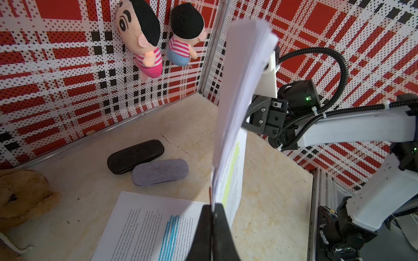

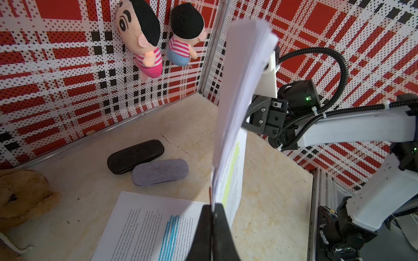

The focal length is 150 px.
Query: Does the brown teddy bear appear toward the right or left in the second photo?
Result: Left
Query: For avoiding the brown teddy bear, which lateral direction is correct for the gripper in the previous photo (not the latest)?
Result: Right
